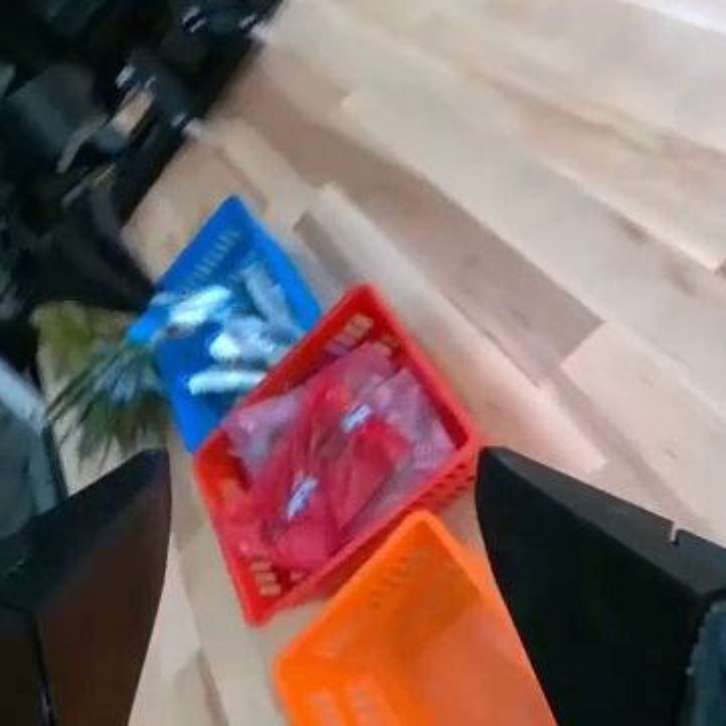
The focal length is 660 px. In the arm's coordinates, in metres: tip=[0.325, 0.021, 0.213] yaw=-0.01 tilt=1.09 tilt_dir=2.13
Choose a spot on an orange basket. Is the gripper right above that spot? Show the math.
Orange basket: at (408, 656)
Spot straight below the gripper: (711, 605)
Error right in the picture ~ -0.134 m
Error up in the picture ~ -0.012 m
Picture right, in the arm's axes = (cos(yaw), sin(yaw)) = (cos(-0.01), sin(-0.01)) = (1.000, -0.010)
Picture up, in the arm's axes = (-sin(yaw), cos(yaw)) = (0.010, 1.000)
Move = error right * picture right + error up * picture up = -0.134 * (1.000, -0.010) + (-0.012) * (0.010, 1.000) = (-0.134, -0.011) m
New position = tip + move = (0.325, 0.021) + (-0.134, -0.011) = (0.191, 0.010) m
Length of the move = sqrt((-0.134)**2 + (-0.011)**2) = 0.134 m
Lined up (within 0.02 m)? 0.134 >= 0.02, so no
